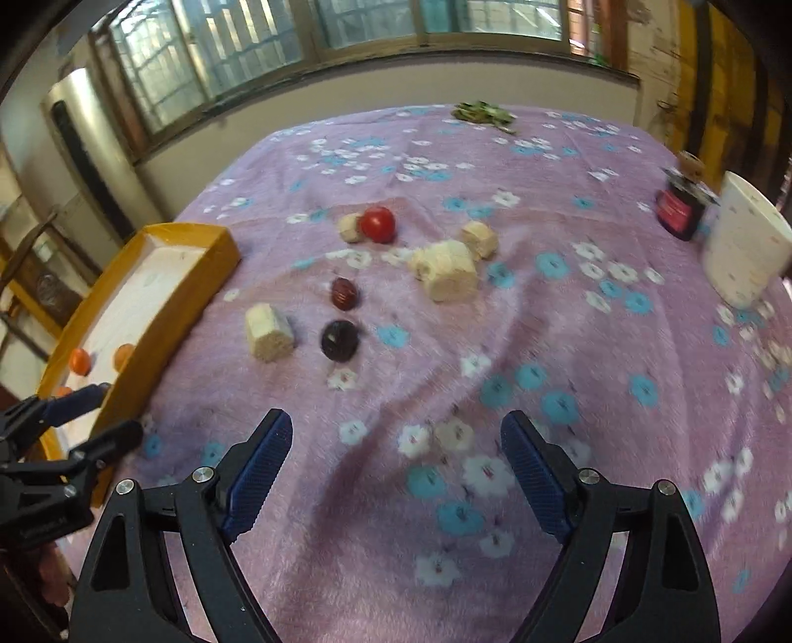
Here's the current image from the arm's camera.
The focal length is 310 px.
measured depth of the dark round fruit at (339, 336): 18 cm.
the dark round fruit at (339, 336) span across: 2 cm.
